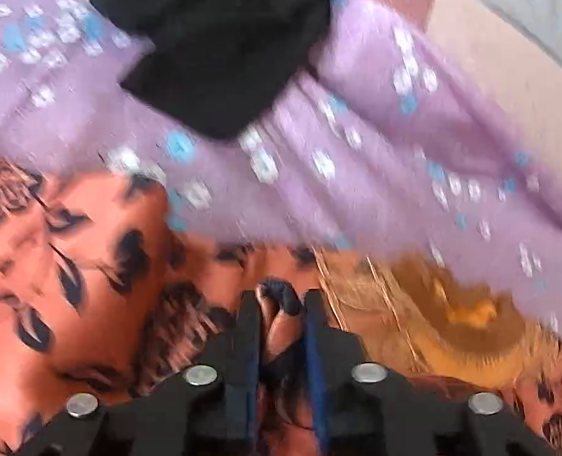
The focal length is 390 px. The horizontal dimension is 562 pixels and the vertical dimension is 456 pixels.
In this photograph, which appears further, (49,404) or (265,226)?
(265,226)

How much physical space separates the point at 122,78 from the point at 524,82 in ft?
1.531

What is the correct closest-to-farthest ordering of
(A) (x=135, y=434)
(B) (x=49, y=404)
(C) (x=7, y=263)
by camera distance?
(A) (x=135, y=434) → (B) (x=49, y=404) → (C) (x=7, y=263)

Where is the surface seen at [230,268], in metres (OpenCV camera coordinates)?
(-0.027, 0.022, 0.203)

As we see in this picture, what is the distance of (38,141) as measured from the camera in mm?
211

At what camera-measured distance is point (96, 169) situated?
218 millimetres

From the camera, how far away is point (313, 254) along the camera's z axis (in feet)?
0.776

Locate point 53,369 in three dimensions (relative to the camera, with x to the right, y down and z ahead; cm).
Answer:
(-8.6, 5.6, 12.2)

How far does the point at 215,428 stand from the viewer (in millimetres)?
69

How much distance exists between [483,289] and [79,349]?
289 millimetres

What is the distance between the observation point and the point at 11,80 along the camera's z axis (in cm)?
22.9

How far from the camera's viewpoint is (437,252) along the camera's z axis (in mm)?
294

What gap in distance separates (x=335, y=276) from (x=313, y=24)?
278mm

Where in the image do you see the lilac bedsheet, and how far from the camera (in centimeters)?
[401,123], 38.6 centimeters

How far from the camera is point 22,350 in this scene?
0.119m

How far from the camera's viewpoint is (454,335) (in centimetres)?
24.0

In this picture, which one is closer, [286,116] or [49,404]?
[49,404]

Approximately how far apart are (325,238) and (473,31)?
33.8 centimetres
